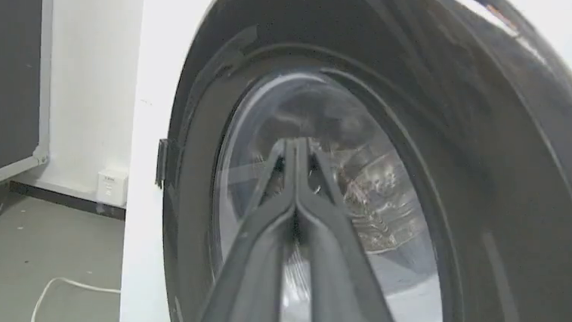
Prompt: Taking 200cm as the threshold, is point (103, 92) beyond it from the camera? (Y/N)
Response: N.

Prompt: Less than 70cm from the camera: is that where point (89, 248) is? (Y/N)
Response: N.

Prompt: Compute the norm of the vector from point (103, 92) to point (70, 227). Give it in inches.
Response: About 16.3in.

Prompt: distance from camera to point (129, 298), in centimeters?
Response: About 57.5cm.

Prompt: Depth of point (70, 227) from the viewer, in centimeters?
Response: About 115.0cm.

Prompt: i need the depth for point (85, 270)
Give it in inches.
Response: About 38.2in.

